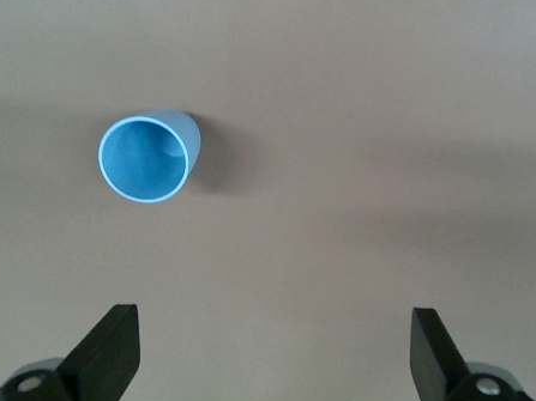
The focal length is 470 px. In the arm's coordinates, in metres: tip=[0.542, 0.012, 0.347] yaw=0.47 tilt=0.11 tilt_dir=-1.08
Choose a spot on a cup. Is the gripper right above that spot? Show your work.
Cup: at (148, 158)
Going straight down, the gripper lands at: (296, 134)
Offset right in the image ≈ -0.157 m
Offset up in the image ≈ -0.022 m
Image right, in the arm's axes = (cos(yaw), sin(yaw)) = (cos(0.47), sin(0.47)) = (0.892, 0.453)
Image up, in the arm's axes = (-sin(yaw), cos(yaw)) = (-0.453, 0.892)
Move = offset right * image right + offset up * image up = -0.157 * (0.892, 0.453) + (-0.022) * (-0.453, 0.892) = (-0.130, -0.091) m
Goal = tip + move = (0.542, 0.012) + (-0.130, -0.091) = (0.412, -0.079) m
Distance to move = sqrt((-0.130)^2 + (-0.091)^2) = 0.159 m
Lined up (within 0.02 m)? 0.159 >= 0.02, so no
